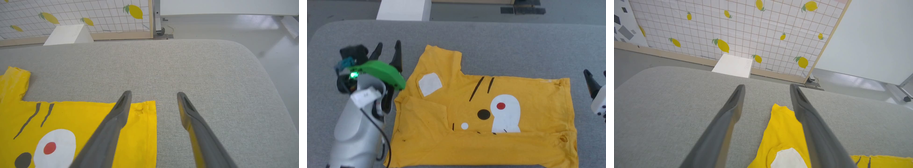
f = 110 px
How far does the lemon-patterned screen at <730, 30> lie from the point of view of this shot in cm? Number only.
74.5
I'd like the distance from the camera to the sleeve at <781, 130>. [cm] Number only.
24.3
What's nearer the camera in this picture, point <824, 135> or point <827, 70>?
point <824, 135>
